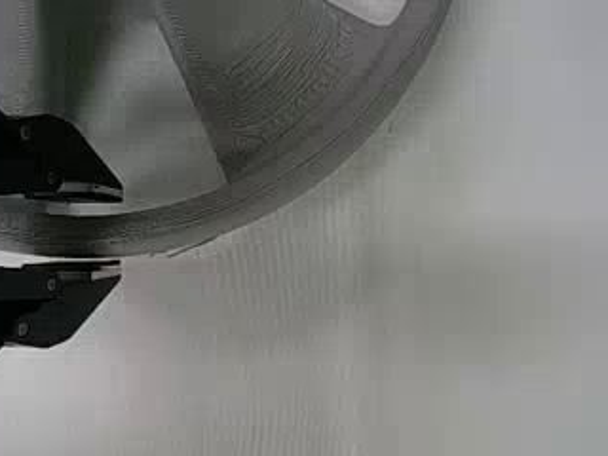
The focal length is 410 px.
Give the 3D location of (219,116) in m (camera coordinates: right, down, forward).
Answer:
(-0.039, -0.051, 0.185)

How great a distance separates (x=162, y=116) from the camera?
0.186m

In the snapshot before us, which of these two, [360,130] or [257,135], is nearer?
[360,130]

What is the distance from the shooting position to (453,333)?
0.200 meters

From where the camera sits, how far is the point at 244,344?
19.2 cm

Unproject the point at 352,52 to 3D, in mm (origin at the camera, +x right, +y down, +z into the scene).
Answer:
(21, -78, 183)

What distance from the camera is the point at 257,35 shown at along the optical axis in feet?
0.599

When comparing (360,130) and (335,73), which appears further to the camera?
(335,73)

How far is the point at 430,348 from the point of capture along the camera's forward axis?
0.654 ft

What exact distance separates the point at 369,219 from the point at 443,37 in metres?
0.096

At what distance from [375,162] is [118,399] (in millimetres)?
165

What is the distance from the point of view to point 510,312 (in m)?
0.203

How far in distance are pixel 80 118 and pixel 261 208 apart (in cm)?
10.2

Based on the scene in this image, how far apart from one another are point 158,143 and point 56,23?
7.1cm

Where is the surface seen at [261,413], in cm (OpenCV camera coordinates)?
(-2.0, 8.8, 19.3)

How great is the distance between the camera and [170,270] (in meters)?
0.189

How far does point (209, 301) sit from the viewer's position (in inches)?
7.51

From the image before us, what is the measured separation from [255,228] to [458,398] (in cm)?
12.8

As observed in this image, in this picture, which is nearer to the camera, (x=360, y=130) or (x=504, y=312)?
(x=360, y=130)

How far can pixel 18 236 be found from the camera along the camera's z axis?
12.4cm

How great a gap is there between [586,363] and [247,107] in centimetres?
20.6
